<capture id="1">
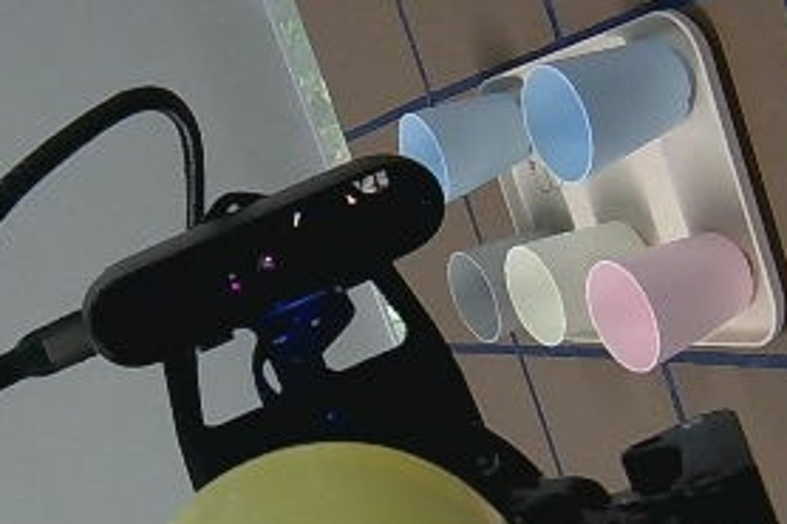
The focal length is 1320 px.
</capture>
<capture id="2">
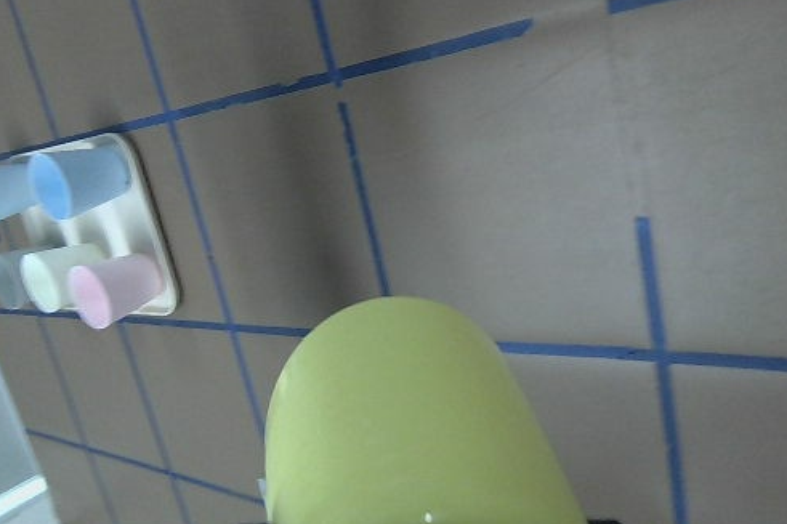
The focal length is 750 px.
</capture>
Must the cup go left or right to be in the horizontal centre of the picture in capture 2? right
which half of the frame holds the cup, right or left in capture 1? right
